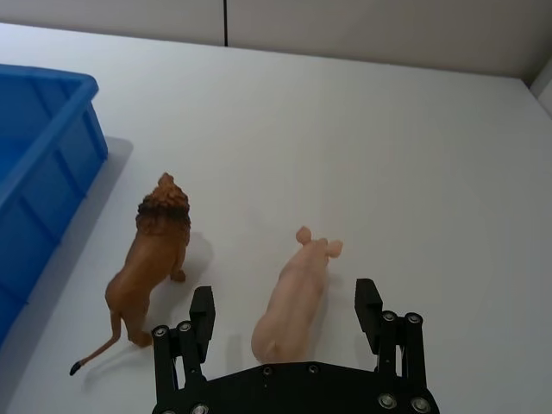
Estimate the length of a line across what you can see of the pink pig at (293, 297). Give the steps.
Physical span ≈ 2.9 cm
Edge pixels: (273, 291), (318, 306)
Span in pixels = √((318 - 273)² + (306 - 291)²) = 47 px
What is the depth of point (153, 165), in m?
0.314
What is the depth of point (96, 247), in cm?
25.5
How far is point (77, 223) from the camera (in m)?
0.265
